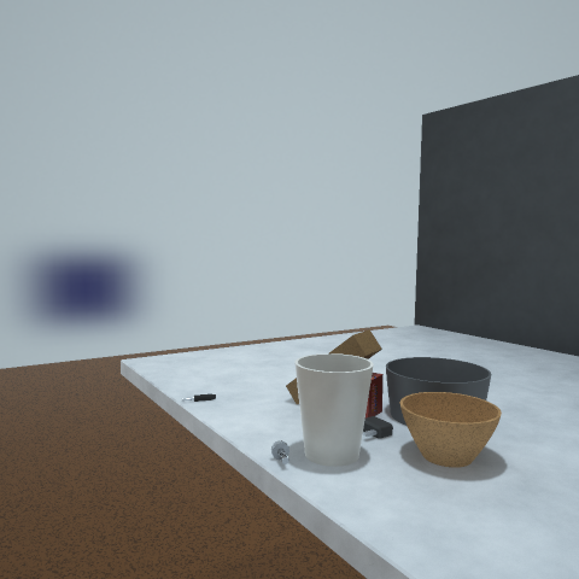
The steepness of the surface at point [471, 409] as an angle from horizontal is 70 degrees.
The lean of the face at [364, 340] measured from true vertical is 39 degrees.
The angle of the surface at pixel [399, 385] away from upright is 7 degrees.
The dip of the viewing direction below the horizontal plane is 6 degrees.
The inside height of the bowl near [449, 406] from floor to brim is 2 inches.
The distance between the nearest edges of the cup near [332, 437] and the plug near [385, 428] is 1 inch.
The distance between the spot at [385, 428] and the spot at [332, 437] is 4 inches.
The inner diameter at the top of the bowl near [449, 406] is 4 inches.
